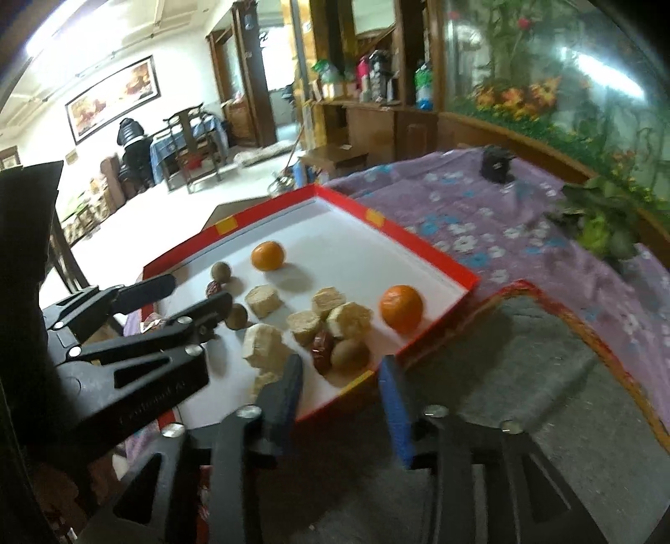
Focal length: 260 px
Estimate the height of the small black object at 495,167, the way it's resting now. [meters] 0.064 metres
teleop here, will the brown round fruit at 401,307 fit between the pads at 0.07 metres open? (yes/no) Yes
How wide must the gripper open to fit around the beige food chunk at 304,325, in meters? 0.022 metres
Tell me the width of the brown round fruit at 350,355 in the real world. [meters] 0.025 metres
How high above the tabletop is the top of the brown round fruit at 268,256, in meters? 0.031 metres
